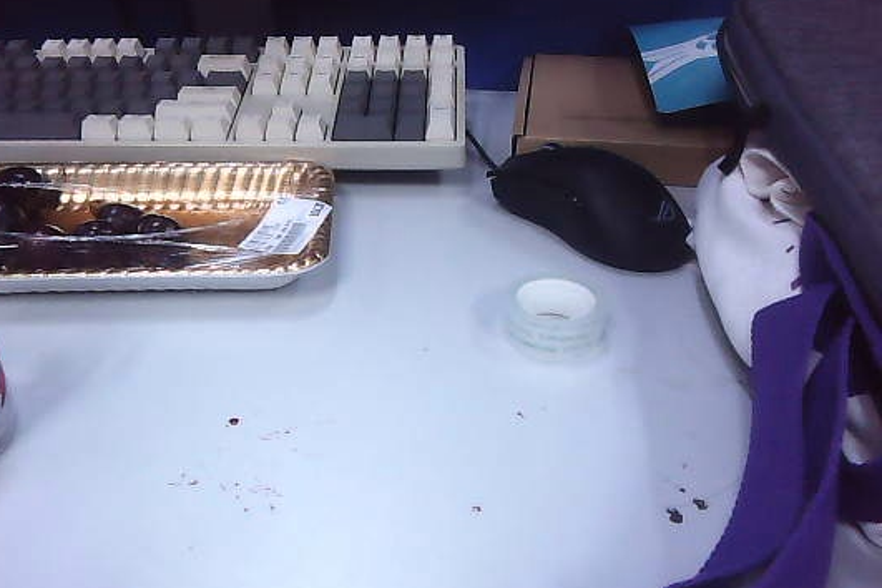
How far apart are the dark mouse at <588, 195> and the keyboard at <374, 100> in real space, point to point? 17.1 cm
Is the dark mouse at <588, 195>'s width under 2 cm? no
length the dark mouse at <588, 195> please 11.6 cm
